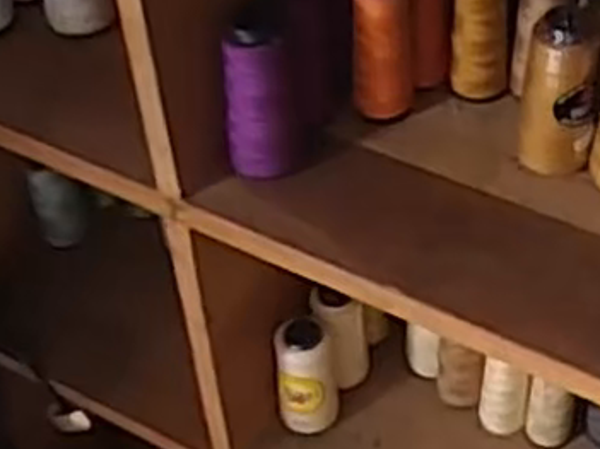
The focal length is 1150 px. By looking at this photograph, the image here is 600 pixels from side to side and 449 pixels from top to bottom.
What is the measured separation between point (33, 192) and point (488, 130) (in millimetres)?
520

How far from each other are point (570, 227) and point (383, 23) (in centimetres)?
18.0

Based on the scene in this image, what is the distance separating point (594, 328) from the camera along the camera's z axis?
646 millimetres

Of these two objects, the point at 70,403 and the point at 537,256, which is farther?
the point at 70,403

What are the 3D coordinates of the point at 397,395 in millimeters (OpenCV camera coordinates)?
(87, 152, 1023)

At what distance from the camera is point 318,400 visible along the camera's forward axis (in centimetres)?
96.3

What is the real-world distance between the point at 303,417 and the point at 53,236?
0.346m

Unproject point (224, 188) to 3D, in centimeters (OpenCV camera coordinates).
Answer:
(-4.9, -2.4, 76.0)

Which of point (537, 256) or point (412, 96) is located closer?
point (537, 256)

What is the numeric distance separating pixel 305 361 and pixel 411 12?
1.070 ft

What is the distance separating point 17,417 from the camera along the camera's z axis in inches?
50.40

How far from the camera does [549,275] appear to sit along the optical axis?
687 mm

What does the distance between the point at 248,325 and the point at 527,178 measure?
330 mm

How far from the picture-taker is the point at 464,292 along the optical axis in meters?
0.691

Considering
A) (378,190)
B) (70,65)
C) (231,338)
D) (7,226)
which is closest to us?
(378,190)

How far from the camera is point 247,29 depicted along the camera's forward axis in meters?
0.704

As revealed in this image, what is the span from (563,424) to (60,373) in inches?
18.01

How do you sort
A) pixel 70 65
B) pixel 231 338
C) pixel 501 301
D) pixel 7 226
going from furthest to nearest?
pixel 7 226, pixel 231 338, pixel 70 65, pixel 501 301

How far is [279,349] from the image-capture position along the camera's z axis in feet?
3.113

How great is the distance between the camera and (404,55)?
0.773m

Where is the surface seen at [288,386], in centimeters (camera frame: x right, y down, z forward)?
(-0.9, 13.4, 96.0)

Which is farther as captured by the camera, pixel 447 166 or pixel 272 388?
pixel 272 388

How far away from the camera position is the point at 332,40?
77.2 centimetres
